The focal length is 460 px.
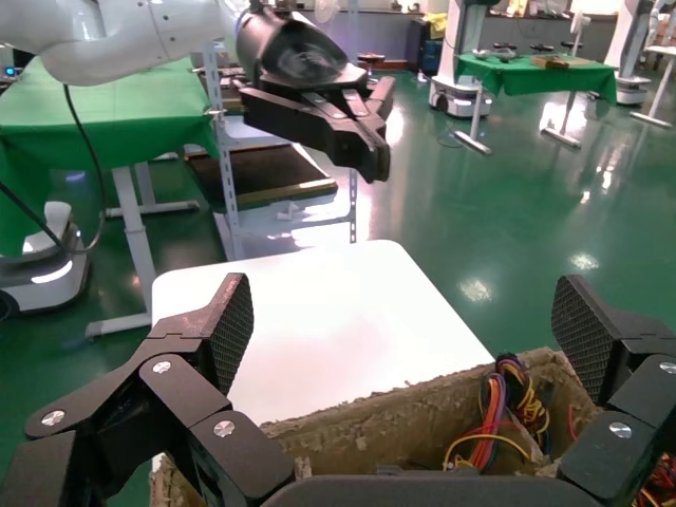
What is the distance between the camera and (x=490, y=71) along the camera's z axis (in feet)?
9.869

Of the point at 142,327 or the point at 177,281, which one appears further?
the point at 142,327

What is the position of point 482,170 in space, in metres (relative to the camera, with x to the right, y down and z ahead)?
(0.966, -0.554, 3.022)

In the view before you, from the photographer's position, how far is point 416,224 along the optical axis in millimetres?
2467

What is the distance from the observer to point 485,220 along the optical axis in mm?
2464

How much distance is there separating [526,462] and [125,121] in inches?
51.49

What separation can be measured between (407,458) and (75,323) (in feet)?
5.603

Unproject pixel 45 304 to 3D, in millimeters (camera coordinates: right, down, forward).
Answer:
(-1095, 193, 1805)

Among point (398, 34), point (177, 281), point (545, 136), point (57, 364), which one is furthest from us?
point (398, 34)

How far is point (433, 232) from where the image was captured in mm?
2376

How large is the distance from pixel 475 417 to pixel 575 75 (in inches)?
128.37

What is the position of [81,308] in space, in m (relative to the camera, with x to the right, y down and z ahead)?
(-0.991, 0.216, 1.856)

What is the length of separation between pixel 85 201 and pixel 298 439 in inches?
103.84

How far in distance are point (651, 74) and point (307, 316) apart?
555.5 cm

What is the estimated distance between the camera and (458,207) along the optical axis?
2.598 metres

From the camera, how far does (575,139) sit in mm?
3474

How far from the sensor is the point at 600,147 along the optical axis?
336.7 cm

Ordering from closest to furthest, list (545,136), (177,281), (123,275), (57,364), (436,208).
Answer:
(177,281) → (57,364) → (123,275) → (436,208) → (545,136)

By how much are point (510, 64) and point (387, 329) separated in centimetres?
280.3

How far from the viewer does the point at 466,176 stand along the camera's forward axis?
2.943 metres

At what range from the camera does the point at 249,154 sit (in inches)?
80.81

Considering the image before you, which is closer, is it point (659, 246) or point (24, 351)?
point (24, 351)

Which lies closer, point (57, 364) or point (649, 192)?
point (57, 364)
